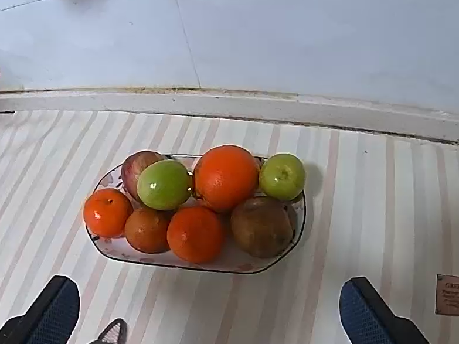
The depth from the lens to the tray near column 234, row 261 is three hundred eighty-eight millimetres.
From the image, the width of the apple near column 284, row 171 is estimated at fifty millimetres.
